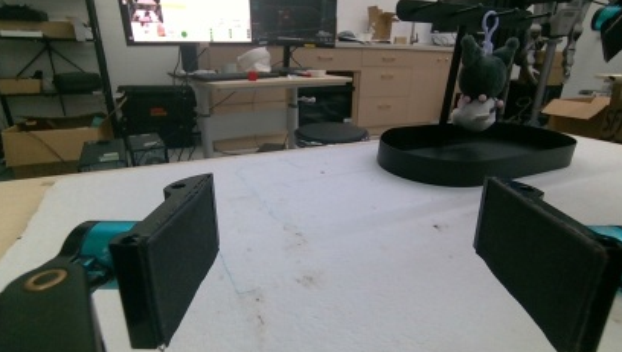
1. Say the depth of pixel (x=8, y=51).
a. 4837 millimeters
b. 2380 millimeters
b.
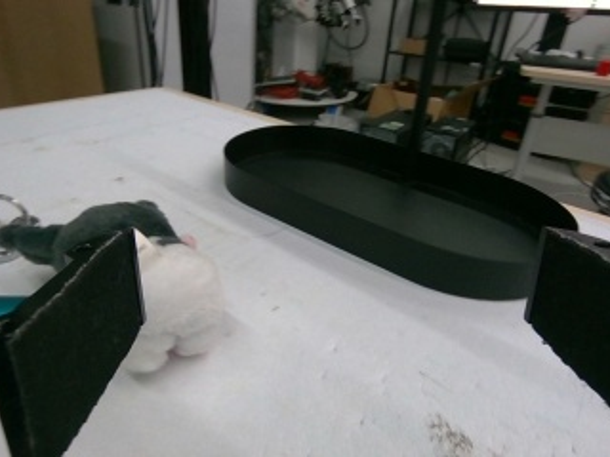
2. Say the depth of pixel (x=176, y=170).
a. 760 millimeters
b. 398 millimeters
b.
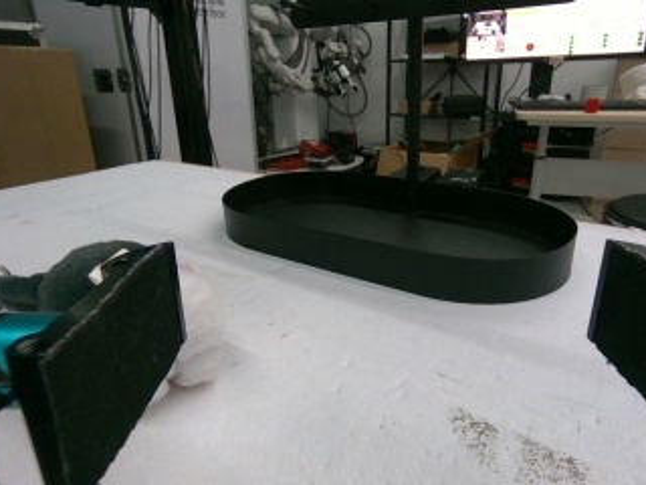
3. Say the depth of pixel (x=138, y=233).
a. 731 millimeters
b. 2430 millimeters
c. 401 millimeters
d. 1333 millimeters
c.
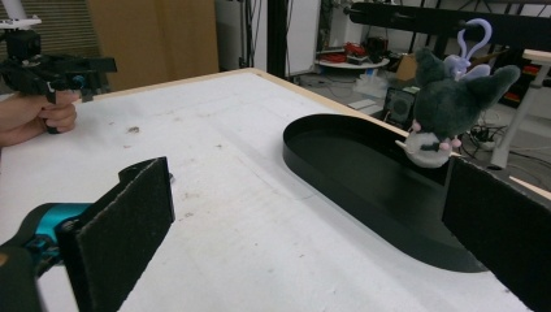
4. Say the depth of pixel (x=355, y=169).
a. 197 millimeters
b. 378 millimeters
b.
